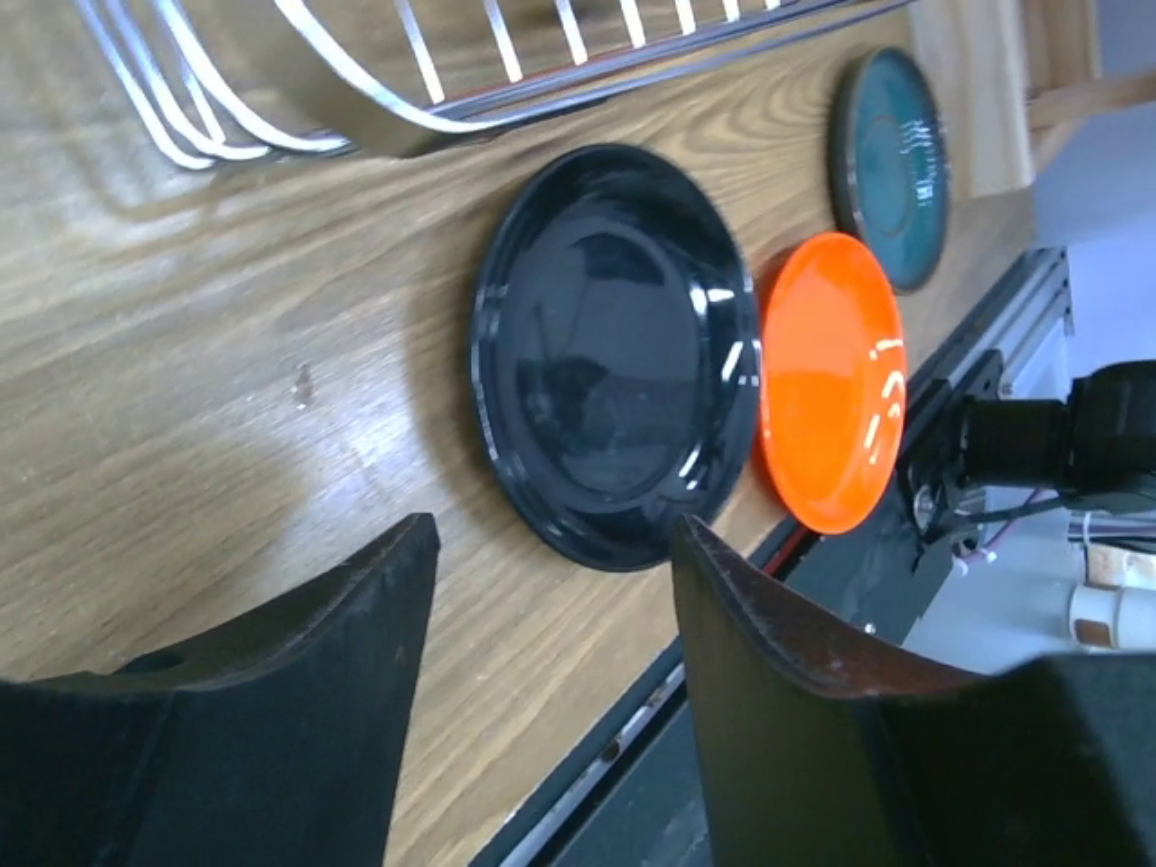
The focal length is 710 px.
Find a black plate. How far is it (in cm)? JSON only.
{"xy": [616, 329], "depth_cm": 26.5}
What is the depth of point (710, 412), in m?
0.298
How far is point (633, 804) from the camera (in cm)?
29.1
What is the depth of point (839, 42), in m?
0.384
